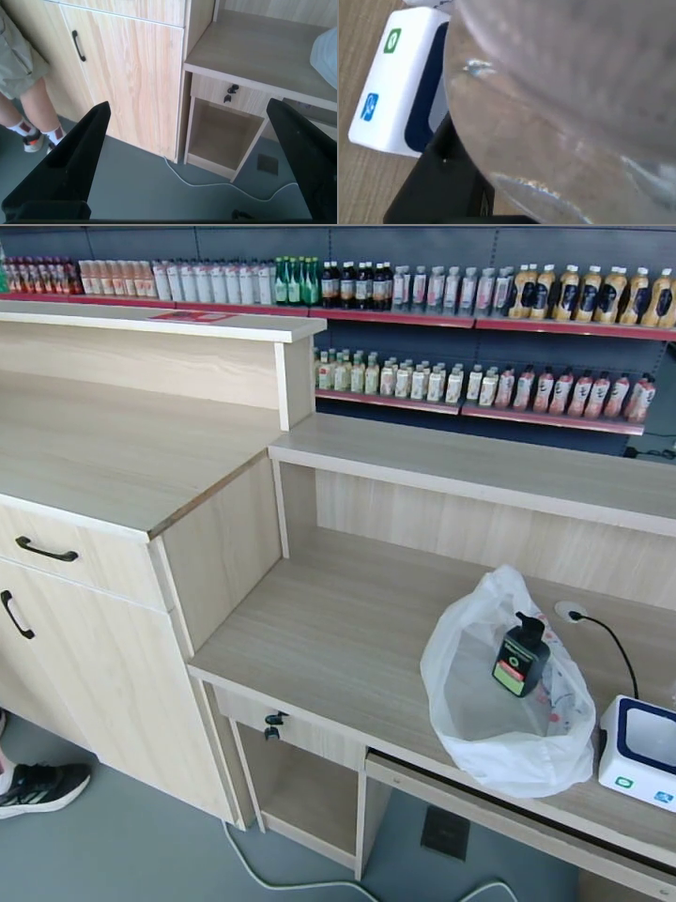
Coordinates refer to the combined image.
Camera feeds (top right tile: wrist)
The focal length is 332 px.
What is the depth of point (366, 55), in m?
0.256
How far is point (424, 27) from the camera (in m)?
0.243
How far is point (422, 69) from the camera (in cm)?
24.2
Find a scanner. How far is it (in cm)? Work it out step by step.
Position in the image: (397, 90)
Edge pixels: (386, 151), (436, 10)
Size in the image = sqrt((436 - 386)^2 + (151 - 10)^2) = 150 px
Real size ≈ 10.6 cm
Depth = focal length * real size / size in the image = 332 * 10.6 / 150 = 23.5 cm
